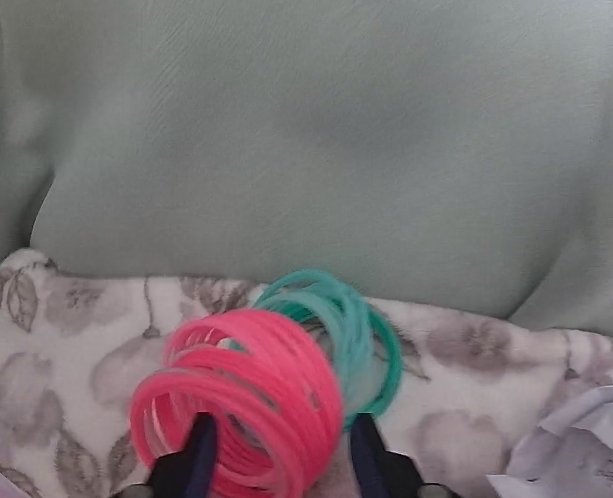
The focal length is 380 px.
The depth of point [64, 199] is seven inches.
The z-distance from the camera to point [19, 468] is four inches.
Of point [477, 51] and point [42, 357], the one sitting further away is point [42, 357].
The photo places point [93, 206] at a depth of seven inches.
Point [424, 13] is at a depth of four inches.
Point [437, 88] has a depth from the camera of five inches.
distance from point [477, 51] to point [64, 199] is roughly eight inches
